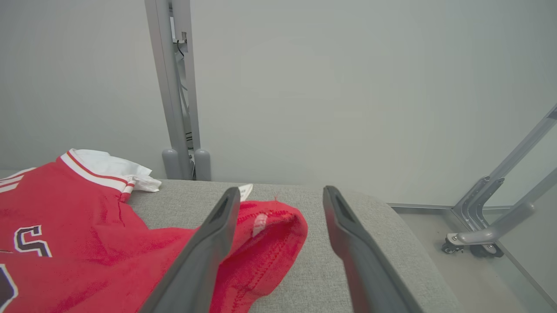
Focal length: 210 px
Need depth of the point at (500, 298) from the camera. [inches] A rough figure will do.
24 in

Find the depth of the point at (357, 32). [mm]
419 mm

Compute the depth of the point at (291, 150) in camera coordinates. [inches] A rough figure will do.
23 in

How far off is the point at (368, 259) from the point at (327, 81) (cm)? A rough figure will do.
47 cm

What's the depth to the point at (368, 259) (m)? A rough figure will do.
0.07 m

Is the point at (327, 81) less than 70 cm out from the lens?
Yes

